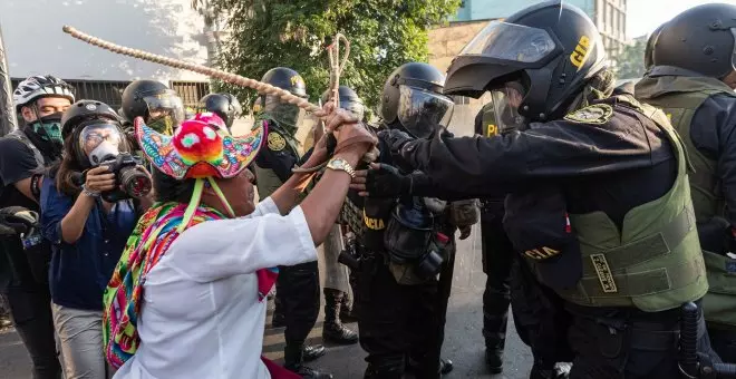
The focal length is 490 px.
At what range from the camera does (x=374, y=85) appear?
12.1 m

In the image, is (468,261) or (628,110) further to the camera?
(468,261)

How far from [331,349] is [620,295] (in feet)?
9.62

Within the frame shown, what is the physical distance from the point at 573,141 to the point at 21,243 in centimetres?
297

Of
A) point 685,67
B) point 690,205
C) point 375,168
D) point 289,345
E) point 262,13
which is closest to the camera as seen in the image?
point 690,205

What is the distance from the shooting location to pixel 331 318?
14.1 feet

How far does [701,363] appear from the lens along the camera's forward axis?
1.64m

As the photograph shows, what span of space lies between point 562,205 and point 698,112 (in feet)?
3.82

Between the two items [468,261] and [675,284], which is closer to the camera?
[675,284]

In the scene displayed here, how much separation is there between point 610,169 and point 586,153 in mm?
107

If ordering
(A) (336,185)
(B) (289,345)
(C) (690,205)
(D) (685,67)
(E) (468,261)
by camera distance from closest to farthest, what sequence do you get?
(A) (336,185), (C) (690,205), (D) (685,67), (B) (289,345), (E) (468,261)

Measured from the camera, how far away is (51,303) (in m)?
2.62

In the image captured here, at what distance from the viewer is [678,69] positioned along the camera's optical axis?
2.55 metres

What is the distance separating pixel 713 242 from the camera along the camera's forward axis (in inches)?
89.9

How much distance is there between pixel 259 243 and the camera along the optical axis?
134cm

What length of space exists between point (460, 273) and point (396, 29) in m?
8.22

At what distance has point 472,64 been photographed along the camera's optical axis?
1.86 metres

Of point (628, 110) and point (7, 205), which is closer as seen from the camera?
point (628, 110)

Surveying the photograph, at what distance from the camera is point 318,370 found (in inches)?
148

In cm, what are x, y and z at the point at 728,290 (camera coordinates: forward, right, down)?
(216, 160, 45)

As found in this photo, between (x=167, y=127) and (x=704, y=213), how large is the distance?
3.71m

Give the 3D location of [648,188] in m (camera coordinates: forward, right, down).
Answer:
(1.62, 0.94, 0.00)

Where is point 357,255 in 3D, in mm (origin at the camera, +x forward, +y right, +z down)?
(3037, -66, 414)
